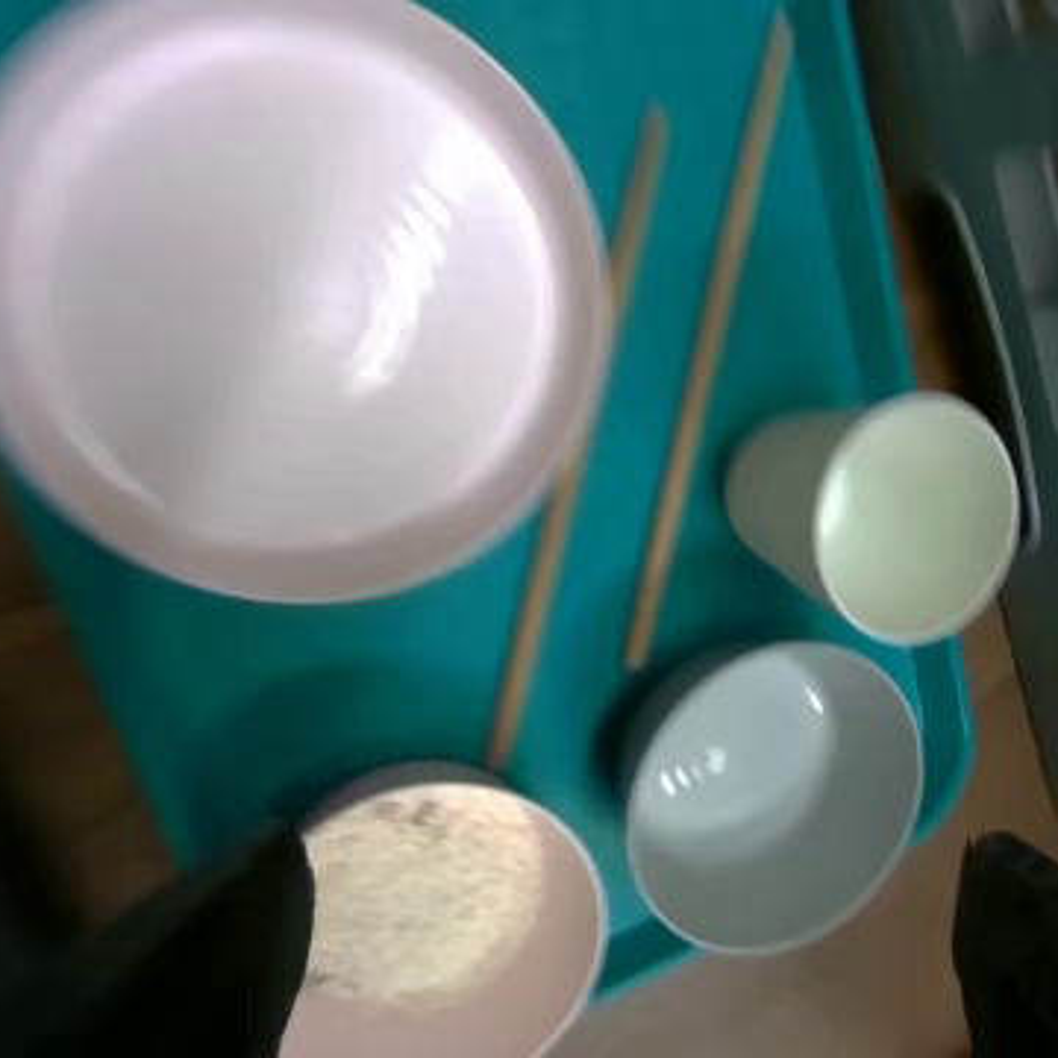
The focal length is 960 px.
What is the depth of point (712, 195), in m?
0.344
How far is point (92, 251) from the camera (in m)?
0.279
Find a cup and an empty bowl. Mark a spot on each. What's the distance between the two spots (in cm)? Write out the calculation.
Cup: at (889, 515), depth: about 30.4 cm
Empty bowl: at (780, 794), depth: about 39.8 cm
Difference across the image: about 11.6 cm
Depth difference = 39.8 - 30.4 = 9.4 cm
Straight-line distance = sqrt(difference across the image^2 + depth difference^2) = sqrt(11.6^2 + 9.4^2) = 14.9 cm
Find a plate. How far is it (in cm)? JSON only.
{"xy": [268, 280], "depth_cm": 29.9}
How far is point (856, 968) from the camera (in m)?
0.436
